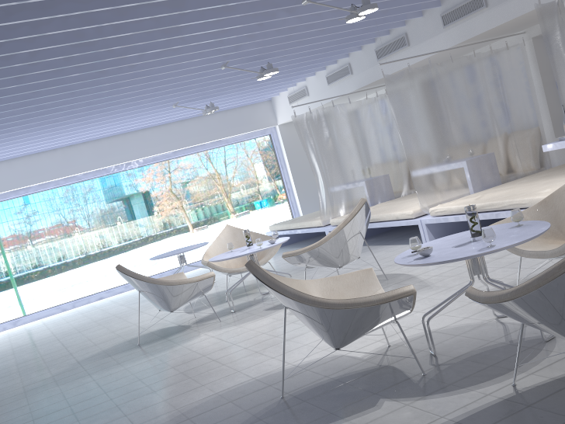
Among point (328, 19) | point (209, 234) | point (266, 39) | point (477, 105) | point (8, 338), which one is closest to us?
point (328, 19)

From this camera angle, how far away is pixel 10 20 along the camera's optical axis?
4201 mm

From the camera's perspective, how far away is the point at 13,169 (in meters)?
10.4

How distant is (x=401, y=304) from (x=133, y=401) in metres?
2.04

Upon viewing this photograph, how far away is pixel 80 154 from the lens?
1082 cm

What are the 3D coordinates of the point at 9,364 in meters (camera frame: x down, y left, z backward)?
(1.59, 2.84, -7.14)

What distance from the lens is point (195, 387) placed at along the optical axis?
14.1ft

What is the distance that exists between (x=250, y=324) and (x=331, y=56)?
452 cm

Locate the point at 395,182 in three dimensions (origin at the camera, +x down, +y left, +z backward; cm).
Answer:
(-41, -160, -977)

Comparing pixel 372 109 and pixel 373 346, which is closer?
pixel 373 346

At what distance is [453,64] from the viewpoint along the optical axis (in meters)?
7.55

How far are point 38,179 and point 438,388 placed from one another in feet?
28.6

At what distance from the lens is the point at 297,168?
1228 centimetres

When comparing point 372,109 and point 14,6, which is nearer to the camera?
point 14,6

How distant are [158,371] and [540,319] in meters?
3.17

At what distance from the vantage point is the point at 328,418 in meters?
3.16

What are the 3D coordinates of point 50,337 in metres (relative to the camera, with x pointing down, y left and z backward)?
(1.52, 2.82, -8.31)

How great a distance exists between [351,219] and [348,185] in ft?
11.7

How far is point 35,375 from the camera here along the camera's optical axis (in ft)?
20.2

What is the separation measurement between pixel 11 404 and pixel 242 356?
194 cm

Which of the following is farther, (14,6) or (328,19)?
(328,19)

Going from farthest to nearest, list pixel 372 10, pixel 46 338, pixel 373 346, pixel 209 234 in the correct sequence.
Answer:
pixel 209 234
pixel 46 338
pixel 372 10
pixel 373 346

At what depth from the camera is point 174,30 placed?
18.7 ft
